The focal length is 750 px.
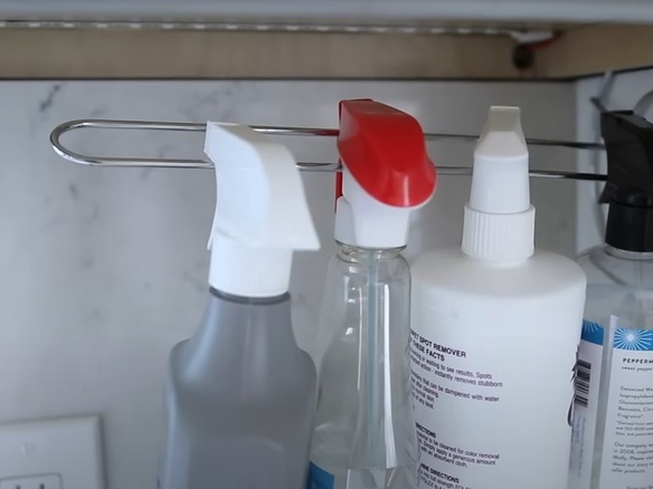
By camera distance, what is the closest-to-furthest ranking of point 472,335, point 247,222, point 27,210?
point 247,222
point 472,335
point 27,210

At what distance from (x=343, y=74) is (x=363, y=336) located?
200mm

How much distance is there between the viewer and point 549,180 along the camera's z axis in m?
0.53

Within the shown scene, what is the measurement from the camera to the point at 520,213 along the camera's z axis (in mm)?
365

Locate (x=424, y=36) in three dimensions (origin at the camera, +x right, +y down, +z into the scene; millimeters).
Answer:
(66, -140, 502)

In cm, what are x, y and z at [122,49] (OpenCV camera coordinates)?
(-13, -12, 47)

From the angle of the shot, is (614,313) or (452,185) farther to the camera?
(452,185)

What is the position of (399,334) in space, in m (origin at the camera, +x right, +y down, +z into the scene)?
(0.04, 0.04, 0.37)

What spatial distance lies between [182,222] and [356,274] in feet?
0.51

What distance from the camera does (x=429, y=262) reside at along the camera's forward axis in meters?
0.38

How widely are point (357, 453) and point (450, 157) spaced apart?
0.74 feet

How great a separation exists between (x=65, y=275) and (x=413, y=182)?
0.27 m

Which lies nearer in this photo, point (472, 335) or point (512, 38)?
point (472, 335)

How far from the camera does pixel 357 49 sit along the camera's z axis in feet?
1.62

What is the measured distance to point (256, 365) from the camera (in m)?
0.32

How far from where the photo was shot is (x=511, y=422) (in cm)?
36

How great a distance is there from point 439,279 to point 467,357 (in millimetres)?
40

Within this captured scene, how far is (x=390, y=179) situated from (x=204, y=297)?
0.23 metres

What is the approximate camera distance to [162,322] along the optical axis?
1.61ft

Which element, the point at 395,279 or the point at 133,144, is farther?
the point at 133,144

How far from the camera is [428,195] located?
30 cm

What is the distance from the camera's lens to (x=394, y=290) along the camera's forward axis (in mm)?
370

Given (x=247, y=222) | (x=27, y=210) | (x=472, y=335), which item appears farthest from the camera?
(x=27, y=210)
